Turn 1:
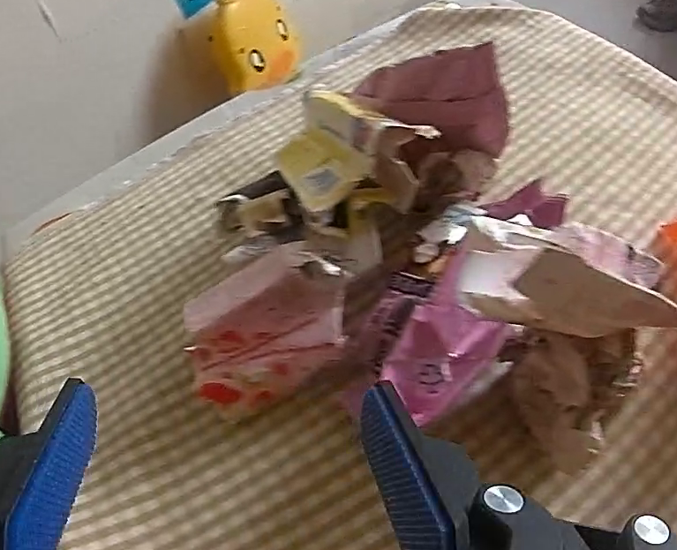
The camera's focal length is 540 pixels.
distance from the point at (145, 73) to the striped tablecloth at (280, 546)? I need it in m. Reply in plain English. roughly 0.676 m
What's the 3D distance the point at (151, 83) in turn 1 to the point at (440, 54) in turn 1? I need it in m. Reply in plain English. Around 0.580 m.
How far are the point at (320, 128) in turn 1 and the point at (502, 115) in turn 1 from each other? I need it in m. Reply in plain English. 0.106 m
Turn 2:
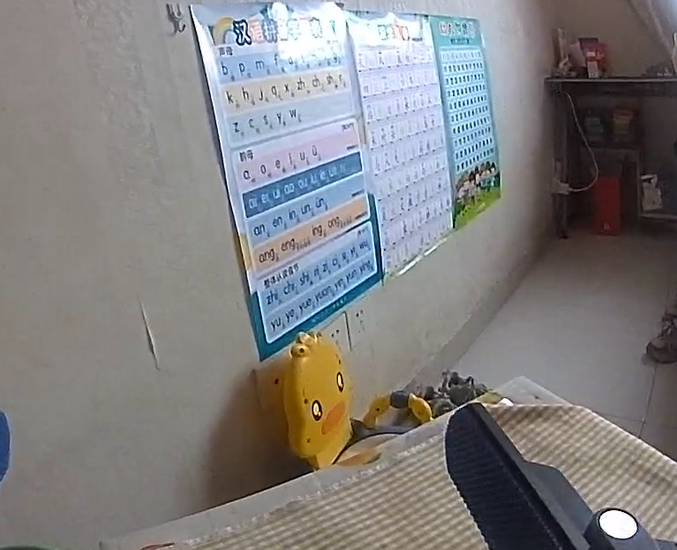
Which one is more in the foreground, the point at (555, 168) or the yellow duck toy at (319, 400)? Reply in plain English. The closer one is the yellow duck toy at (319, 400).
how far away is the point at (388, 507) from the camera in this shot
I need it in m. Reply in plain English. It's roughly 0.494 m from the lens.
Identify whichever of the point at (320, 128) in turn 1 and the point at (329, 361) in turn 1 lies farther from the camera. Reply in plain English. The point at (320, 128) in turn 1 is the more distant one.
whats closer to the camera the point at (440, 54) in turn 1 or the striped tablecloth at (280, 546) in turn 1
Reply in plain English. The striped tablecloth at (280, 546) in turn 1, it seems.
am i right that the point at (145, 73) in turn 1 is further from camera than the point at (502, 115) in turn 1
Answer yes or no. Yes.
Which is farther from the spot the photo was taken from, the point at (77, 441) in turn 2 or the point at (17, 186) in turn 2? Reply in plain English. I think the point at (77, 441) in turn 2.
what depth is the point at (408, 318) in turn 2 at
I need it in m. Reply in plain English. Close to 1.313 m.
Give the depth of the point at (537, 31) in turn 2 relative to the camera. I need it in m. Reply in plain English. It's about 2.132 m away.
